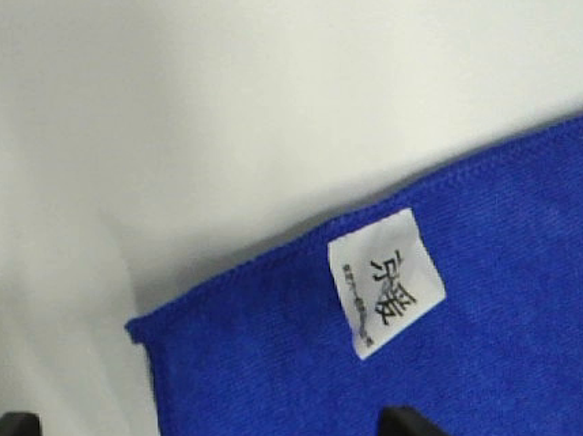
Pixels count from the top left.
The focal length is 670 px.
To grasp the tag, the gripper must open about 2.6 centimeters.
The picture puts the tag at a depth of 17.5 centimeters.
